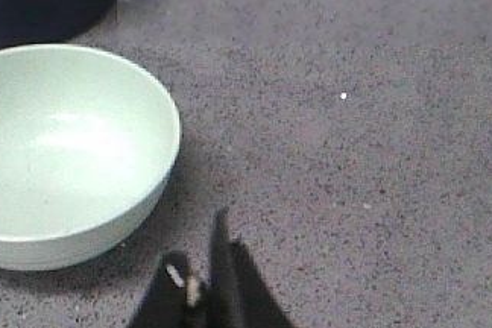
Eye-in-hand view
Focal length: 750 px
What's the left-right separation from the fingertips to the bowl at [32, 157] (inches)? Tell me briefly. Best guess: 3.6 inches to the left.
If the end effector travels 4.4 inches straight along where it's pointed, does it stop short of the bowl at [32, 157]? Yes.
